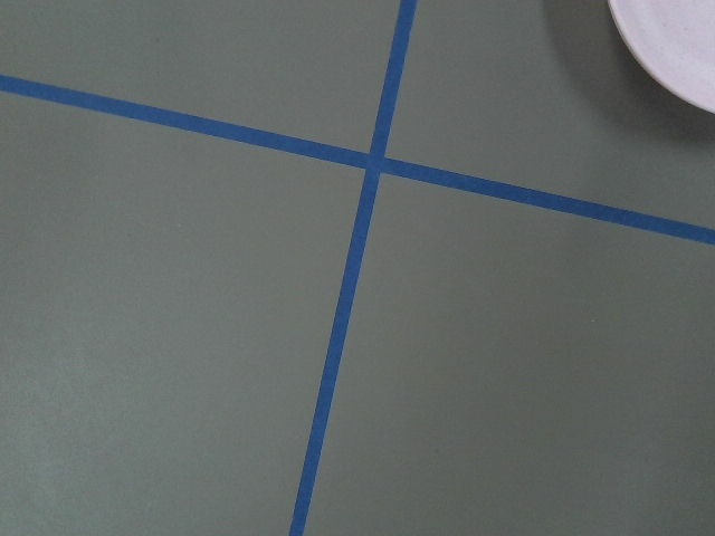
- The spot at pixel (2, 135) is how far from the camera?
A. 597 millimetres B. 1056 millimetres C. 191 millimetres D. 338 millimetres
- D.
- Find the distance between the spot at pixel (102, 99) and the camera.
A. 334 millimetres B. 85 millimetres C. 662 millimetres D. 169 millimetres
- A.
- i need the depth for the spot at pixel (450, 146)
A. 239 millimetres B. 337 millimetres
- B.
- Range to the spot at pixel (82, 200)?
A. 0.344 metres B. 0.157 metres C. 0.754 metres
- A.
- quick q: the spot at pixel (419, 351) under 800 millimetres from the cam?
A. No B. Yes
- B.
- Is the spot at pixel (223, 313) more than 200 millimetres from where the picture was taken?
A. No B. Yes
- B.
